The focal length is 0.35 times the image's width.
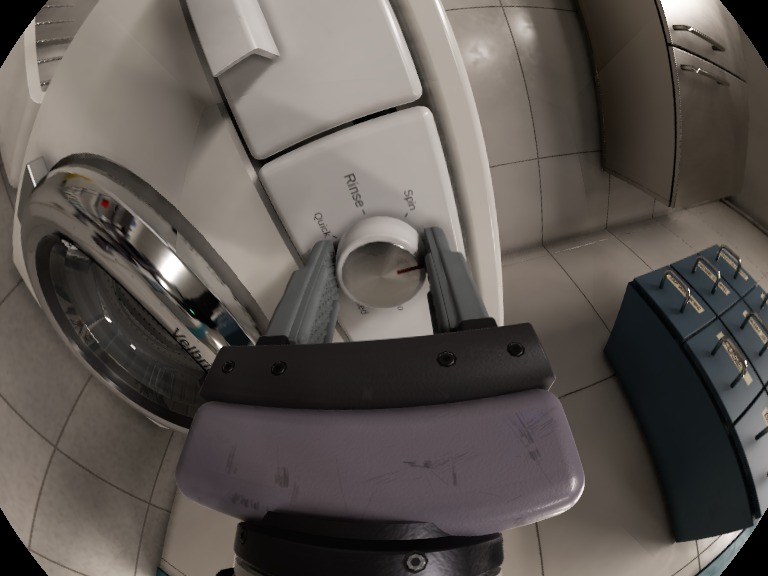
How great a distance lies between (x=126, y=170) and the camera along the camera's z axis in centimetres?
12.0

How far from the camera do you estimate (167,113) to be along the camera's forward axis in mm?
97

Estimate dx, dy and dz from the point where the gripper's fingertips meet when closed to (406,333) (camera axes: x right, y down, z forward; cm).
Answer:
(1.9, 5.3, 4.4)

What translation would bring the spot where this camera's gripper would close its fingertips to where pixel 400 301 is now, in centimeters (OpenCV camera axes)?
(1.1, 2.7, -0.2)

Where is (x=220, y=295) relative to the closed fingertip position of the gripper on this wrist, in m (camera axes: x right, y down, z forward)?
(-0.109, 0.024, 0.006)

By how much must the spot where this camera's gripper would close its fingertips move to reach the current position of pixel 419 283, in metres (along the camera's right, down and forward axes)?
(0.021, 0.017, -0.009)

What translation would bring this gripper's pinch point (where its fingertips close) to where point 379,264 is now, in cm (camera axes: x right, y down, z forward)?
(0.0, 0.7, -1.7)

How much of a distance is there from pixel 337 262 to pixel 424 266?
45 mm

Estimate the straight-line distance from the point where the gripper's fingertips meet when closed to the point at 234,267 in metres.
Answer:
0.104

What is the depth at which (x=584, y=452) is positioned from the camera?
0.312m

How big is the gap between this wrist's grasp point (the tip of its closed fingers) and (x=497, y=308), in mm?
97

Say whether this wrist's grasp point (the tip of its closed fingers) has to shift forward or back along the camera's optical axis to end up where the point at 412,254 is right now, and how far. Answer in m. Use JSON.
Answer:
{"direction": "back", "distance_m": 0.020}

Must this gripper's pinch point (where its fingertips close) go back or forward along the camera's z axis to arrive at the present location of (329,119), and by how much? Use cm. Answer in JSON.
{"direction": "back", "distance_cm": 4.3}

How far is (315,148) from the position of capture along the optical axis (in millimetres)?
118

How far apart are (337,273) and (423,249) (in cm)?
4.8

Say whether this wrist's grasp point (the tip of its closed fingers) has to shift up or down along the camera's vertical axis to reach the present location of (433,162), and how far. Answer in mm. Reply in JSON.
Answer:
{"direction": "up", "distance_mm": 44}

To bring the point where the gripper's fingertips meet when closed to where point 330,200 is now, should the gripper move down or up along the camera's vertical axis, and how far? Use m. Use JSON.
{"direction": "up", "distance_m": 0.027}

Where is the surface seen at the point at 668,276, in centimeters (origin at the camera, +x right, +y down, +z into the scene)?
(49.7, -2.0, 27.4)

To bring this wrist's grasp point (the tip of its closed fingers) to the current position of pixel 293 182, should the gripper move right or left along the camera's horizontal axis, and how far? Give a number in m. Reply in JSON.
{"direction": "left", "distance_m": 0.046}

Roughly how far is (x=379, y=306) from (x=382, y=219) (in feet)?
0.163
